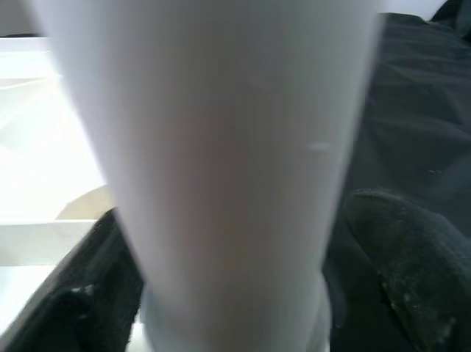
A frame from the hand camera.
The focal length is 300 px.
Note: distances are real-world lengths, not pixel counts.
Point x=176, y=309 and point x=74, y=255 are 1 inch apart.
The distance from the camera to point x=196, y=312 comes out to 3 inches.
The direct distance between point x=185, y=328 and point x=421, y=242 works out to 2 inches.
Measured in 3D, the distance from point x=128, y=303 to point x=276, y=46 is 3 inches.
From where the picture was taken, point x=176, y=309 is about 3 inches away.
